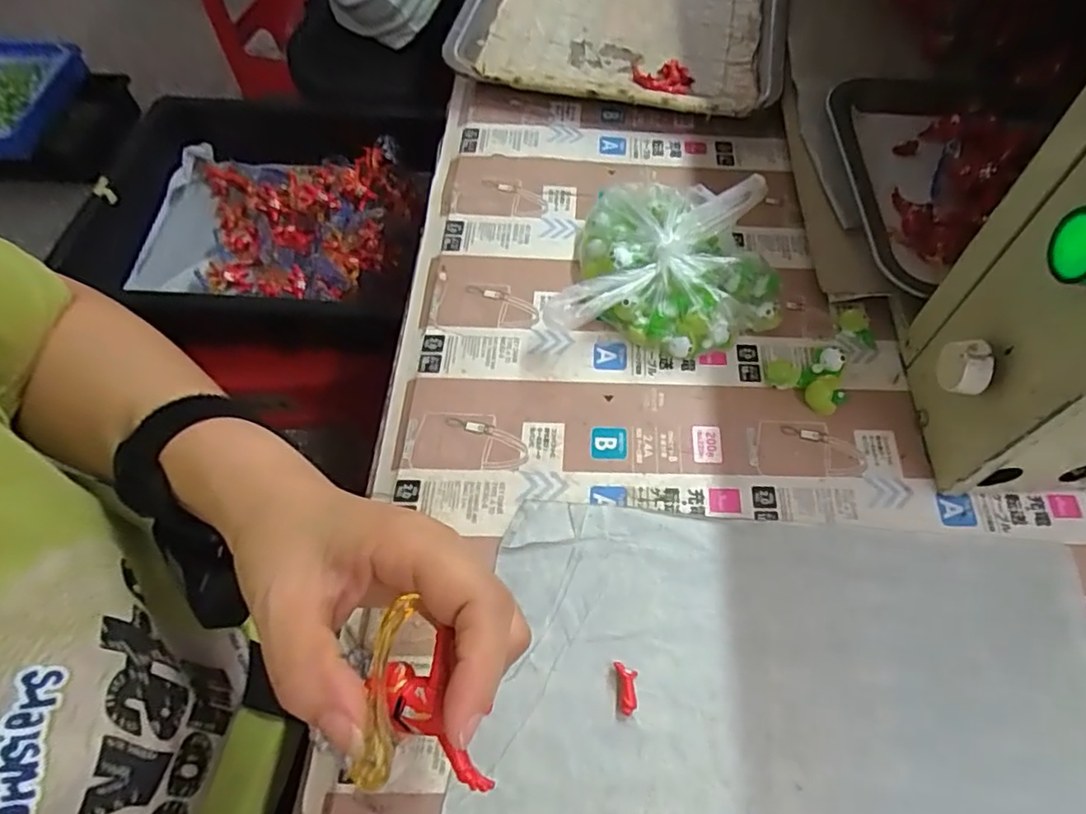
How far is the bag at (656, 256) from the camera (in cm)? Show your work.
Opposite edges: (539, 311), (780, 311)
Real size ≈ 15.1 cm
Size in the image = 780 - 539 = 241 px
Focal length ≈ 600 px
Distance = focal length · real size / size in the image = 600 · 15.1 / 241 = 37.6 cm
